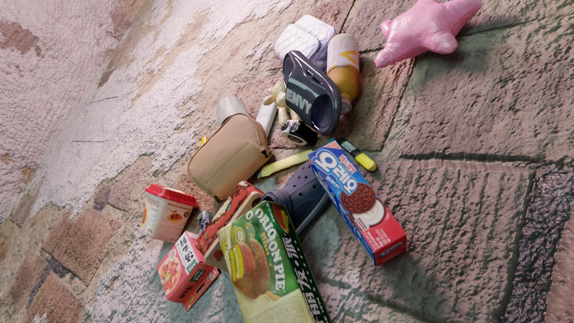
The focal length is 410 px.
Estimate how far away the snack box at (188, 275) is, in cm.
88.3
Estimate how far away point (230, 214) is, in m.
0.79
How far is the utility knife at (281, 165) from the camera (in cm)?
88.2
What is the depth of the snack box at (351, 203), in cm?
64.3
